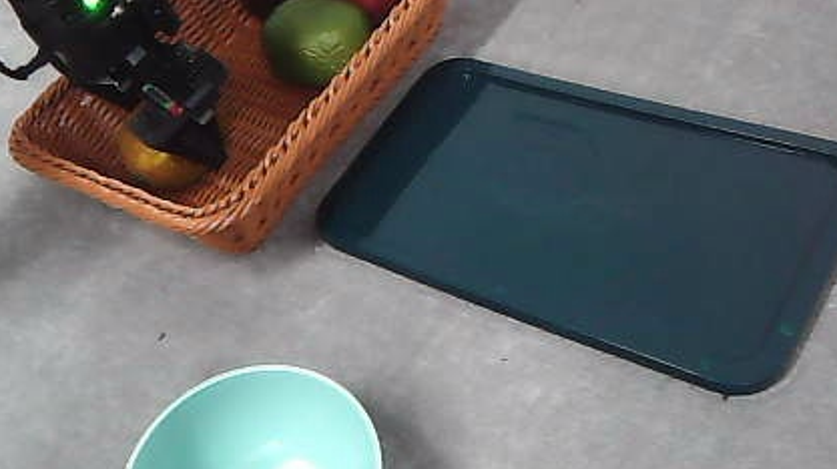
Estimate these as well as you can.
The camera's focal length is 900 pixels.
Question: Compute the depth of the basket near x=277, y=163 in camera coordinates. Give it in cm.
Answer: 49.0 cm

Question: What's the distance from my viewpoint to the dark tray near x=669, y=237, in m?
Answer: 0.473 m

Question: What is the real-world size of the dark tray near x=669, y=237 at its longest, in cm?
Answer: 26.6 cm

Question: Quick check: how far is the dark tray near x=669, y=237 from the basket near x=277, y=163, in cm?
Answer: 21.0 cm

